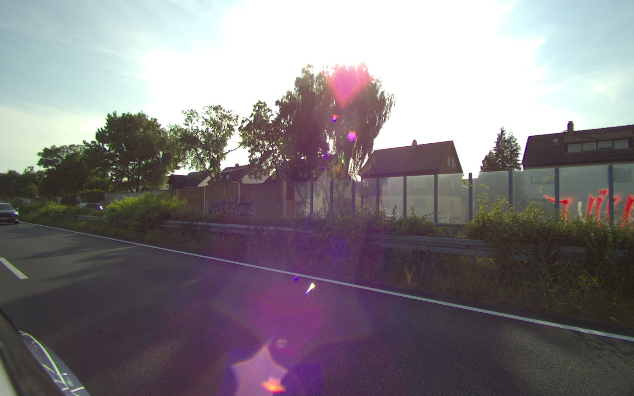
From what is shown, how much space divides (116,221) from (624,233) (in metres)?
19.8

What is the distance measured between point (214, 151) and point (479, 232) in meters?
38.3

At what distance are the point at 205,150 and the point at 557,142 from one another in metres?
39.0

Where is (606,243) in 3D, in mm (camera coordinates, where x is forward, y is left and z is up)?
(4940, -4408, -674)

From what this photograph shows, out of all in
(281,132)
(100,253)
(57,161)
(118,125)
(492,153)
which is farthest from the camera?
(57,161)

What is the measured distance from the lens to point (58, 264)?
328 inches

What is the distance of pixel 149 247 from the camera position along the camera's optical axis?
1125cm

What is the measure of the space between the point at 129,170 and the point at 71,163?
25170 millimetres

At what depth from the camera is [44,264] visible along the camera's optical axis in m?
8.15

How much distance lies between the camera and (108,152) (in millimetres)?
55208

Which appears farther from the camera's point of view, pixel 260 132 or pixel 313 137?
pixel 313 137

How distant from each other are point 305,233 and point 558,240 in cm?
545

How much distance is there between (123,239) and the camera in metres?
14.0

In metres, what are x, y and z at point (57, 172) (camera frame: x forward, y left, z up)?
(78.77, 60.95, 5.58)

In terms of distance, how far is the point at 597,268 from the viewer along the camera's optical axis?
489cm

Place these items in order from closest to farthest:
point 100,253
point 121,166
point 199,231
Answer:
point 100,253, point 199,231, point 121,166

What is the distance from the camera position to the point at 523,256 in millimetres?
5639

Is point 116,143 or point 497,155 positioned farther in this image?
point 116,143

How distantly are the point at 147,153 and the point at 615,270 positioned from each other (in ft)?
187

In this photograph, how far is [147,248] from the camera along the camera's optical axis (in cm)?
1077

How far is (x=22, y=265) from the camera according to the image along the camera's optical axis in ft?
26.8

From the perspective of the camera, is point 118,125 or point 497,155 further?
point 118,125

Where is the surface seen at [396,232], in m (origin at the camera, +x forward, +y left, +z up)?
(7.41, -1.90, -0.78)
